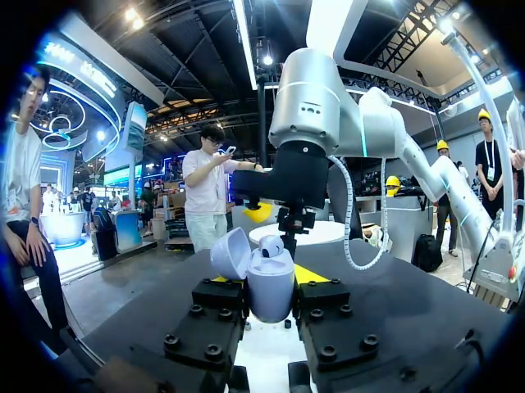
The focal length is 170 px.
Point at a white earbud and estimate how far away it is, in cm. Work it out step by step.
Position in the image: (271, 243)
Opposite edges: (259, 246), (283, 246)
Apparent span = 283 - 259 = 24 px
Physical span ≈ 1.4 cm
Depth = focal length × physical span / apparent span = 170 × 1.4 / 24 = 9.9 cm
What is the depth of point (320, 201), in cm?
18.2
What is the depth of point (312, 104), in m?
0.183
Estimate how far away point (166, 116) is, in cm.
514.3
